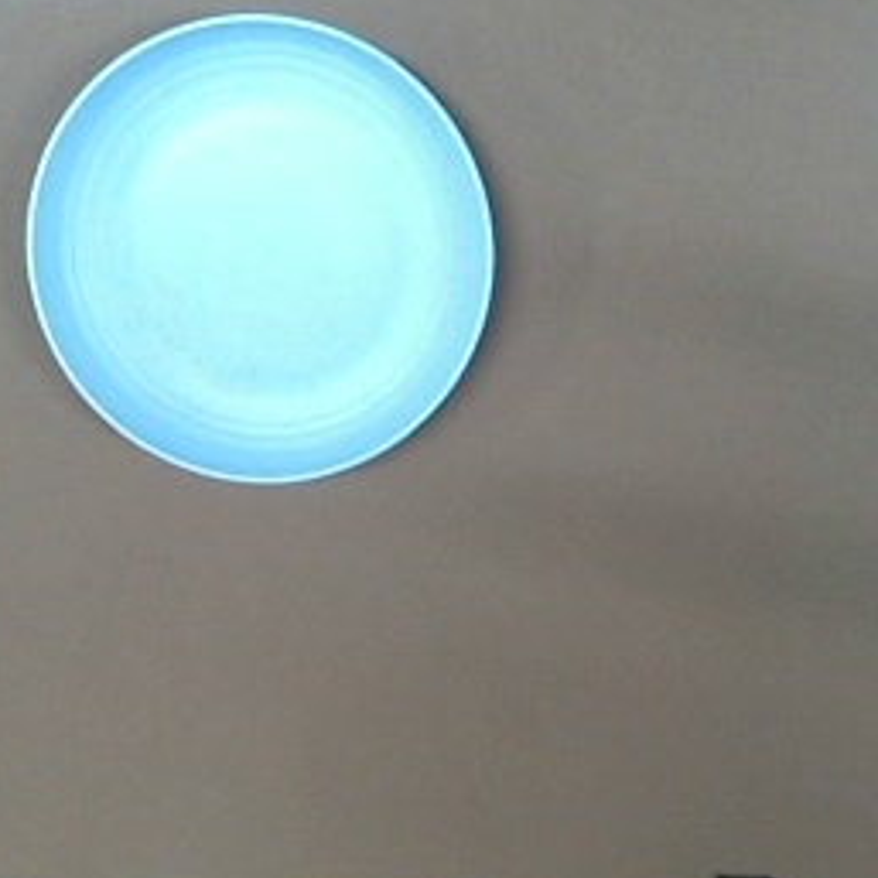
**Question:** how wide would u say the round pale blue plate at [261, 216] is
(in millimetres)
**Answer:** 198 millimetres

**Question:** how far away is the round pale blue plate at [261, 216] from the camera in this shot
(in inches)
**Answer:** 22.8 inches

